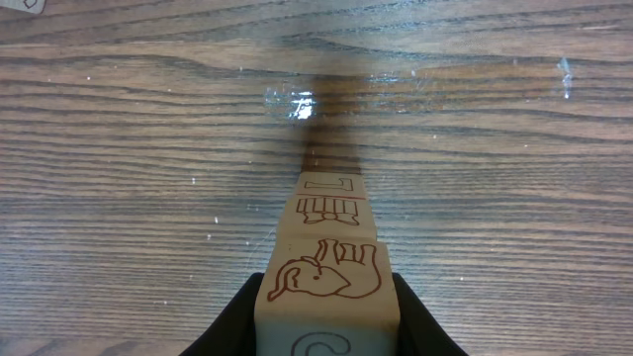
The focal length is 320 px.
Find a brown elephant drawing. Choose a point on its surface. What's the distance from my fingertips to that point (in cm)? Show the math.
Where the fingertips would meet: at (314, 292), depth ≈ 9.5 cm
Brown elephant drawing: at (339, 273), depth ≈ 8.1 cm
Ahead = object depth - fingertip depth = 8.1 - 9.5 = -1.4 cm
Right of the fingertips ≈ 0.7 cm
Down from the fingertips ≈ -1.0 cm
Total distance = sqrt(ahead^2 + right^2 + down^2) = sqrt((-1.4)^2 + 0.7^2 + (-1.0)^2) = 1.9 cm
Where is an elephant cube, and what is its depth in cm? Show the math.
Position in the image: (326, 306)
Opposite edges: (257, 297), (396, 297)
Apparent size = 396 - 257 = 139 px
Actual size ≈ 3.2 cm
Distance = focal length * actual size / apparent size = 320 * 3.2 / 139 = 7.4 cm
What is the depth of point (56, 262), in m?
0.176
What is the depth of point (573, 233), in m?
0.155
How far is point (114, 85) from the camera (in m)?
0.146
